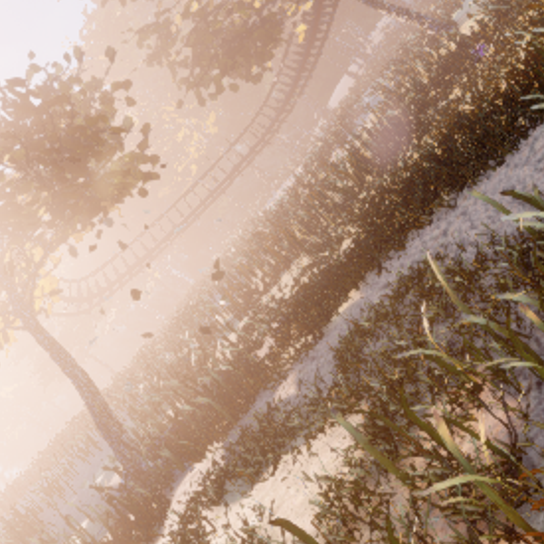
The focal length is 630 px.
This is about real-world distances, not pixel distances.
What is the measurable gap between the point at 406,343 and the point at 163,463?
9450mm

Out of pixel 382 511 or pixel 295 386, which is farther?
pixel 295 386

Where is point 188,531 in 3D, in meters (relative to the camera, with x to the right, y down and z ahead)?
(-1.37, 3.99, 10.95)

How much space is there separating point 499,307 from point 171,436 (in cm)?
1142

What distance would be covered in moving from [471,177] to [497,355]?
4817 mm

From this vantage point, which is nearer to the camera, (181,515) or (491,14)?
(181,515)

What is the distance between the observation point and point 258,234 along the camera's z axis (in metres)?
32.0

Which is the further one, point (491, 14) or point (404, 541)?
point (491, 14)

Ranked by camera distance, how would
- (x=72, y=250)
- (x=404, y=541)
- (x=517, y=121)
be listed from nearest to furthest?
(x=404, y=541) < (x=517, y=121) < (x=72, y=250)

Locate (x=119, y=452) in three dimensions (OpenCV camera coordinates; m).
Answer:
(-4.00, 4.49, 17.32)

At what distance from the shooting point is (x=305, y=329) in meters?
13.4

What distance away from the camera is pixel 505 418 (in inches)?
218

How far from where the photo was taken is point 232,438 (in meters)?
13.3

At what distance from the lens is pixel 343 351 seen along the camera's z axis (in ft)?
33.7

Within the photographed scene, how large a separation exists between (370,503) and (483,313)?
2089 millimetres

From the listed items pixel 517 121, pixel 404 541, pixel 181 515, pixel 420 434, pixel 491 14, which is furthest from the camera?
pixel 491 14

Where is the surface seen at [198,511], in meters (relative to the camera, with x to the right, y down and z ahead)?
(-1.22, 3.70, 10.96)

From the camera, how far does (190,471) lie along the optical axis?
46.3 ft

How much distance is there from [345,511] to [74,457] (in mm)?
25961

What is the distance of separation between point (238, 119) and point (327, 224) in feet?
179

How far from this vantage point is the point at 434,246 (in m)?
10.4

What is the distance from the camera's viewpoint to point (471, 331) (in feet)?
21.8

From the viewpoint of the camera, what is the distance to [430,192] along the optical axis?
12.2 m
